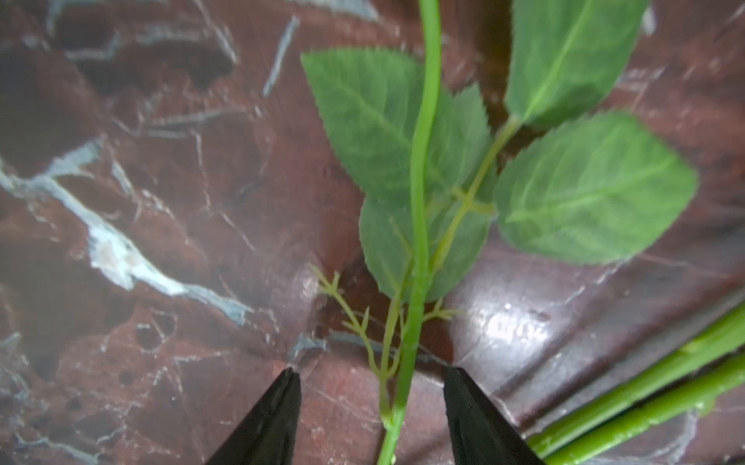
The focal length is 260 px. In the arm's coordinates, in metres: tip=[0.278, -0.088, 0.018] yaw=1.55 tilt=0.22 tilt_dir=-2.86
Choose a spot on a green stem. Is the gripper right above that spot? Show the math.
Green stem: pixel (419, 224)
Going straight down, the gripper lands at: (373, 364)
Offset right in the picture ≈ 0.015 m
Offset up in the picture ≈ 0.054 m
Picture right, in the arm's axes = (cos(yaw), sin(yaw)) = (cos(1.55), sin(1.55)) = (0.021, 1.000)
Picture up, in the arm's axes = (-sin(yaw), cos(yaw)) = (-1.000, 0.021)
Move = offset right * picture right + offset up * picture up = 0.015 * (0.021, 1.000) + 0.054 * (-1.000, 0.021) = (-0.054, 0.016) m
Goal = tip + move = (0.278, -0.088) + (-0.054, 0.016) = (0.224, -0.072) m
Length of the move = sqrt((-0.054)^2 + 0.016^2) = 0.056 m
Lined up (within 0.02 m)? 0.056 >= 0.02, so no
